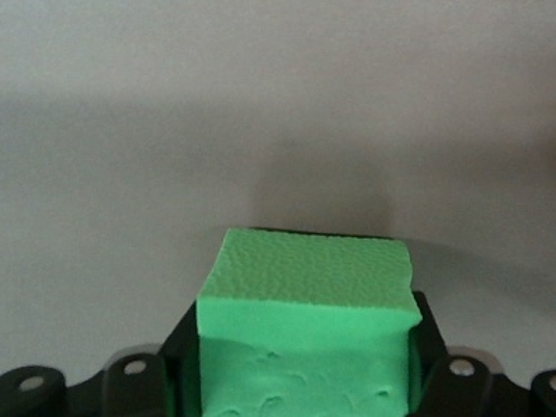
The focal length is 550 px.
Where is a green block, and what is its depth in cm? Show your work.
Position in the image: (308, 316)
Edges: (201, 345), (407, 358)
Apparent size = sqrt((407 - 201)^2 + (358 - 345)^2) = 206 px
Actual size: about 5.1 cm
Depth = focal length * actual size / apparent size = 550 * 5.1 / 206 = 13.6 cm
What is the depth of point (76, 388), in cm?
11.6
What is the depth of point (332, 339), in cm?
13.4
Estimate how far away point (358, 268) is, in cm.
15.8
